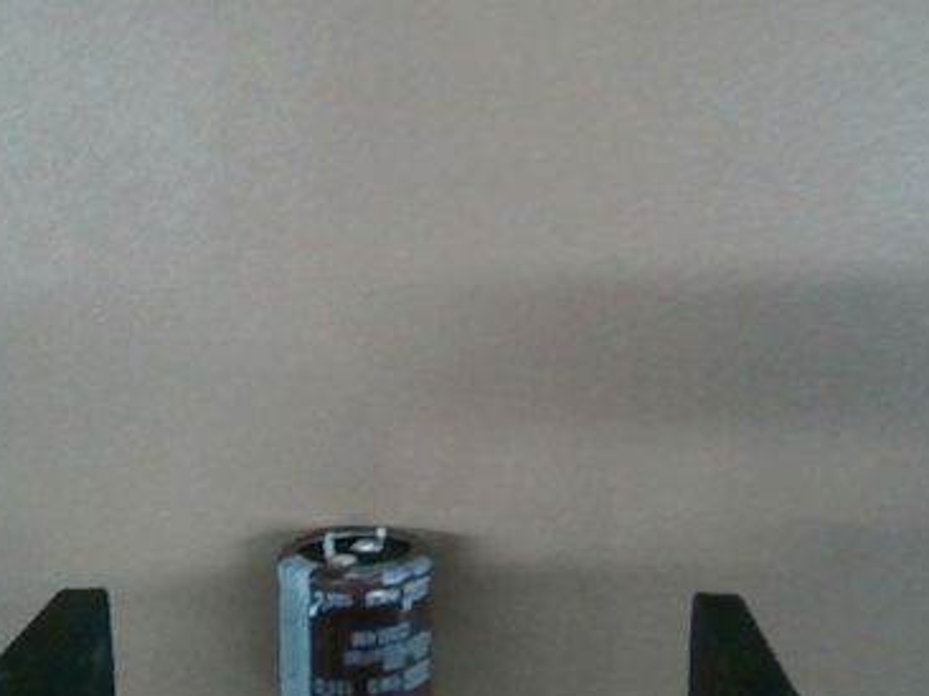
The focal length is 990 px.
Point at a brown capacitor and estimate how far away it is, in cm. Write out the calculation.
Position in the image: (354, 671)
Endpoints: (280, 673), (432, 673)
Size in the image = 432 - 280 = 152 px
True size: about 2.8 cm
Depth = focal length * true size / size in the image = 990 * 2.8 / 152 = 18.2 cm
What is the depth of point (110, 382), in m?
0.20
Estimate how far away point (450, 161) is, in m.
0.20
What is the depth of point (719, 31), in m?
0.20
